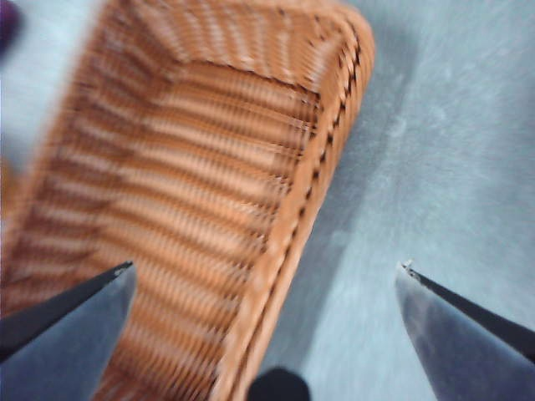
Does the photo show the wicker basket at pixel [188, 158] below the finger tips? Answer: No.
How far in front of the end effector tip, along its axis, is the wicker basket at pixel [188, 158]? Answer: The wicker basket at pixel [188, 158]: 6.3 inches.
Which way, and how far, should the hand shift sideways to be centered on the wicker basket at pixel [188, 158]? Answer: About 2.5 inches left.
